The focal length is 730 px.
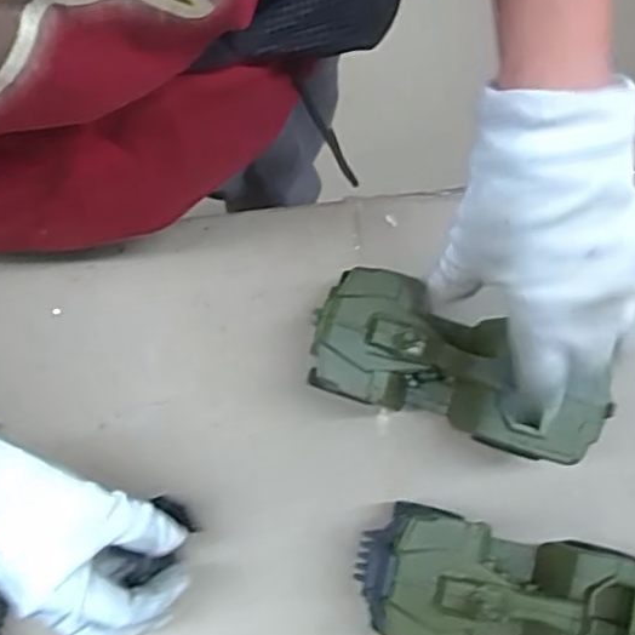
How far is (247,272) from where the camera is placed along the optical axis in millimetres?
509

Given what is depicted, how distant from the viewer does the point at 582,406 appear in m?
0.43

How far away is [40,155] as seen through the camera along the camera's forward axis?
34.3cm

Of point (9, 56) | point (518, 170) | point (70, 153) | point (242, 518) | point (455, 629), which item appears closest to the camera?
point (9, 56)

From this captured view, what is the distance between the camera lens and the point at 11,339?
19.44 inches

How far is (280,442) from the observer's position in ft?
1.62

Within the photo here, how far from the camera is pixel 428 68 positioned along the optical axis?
58.2 centimetres

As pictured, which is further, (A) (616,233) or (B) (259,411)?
(B) (259,411)

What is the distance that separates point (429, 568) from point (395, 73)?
38.1 cm

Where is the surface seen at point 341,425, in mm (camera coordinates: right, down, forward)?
(16, 74, 496)

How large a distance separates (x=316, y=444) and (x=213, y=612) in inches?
5.04

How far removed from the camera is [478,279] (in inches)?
14.52

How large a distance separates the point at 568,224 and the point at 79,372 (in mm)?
331

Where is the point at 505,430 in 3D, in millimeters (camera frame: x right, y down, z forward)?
(111, 67, 429)

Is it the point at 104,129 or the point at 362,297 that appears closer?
the point at 104,129

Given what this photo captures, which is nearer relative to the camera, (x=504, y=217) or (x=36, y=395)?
(x=504, y=217)

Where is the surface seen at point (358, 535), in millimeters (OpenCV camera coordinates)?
(26, 142, 474)

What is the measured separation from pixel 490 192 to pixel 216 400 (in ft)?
0.82

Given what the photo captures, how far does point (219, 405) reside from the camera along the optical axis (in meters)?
0.50

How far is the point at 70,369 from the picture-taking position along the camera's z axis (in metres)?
0.49

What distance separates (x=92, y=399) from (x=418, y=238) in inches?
9.79

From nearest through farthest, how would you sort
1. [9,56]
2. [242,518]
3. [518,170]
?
1. [9,56]
2. [518,170]
3. [242,518]

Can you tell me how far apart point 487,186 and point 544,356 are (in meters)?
0.09
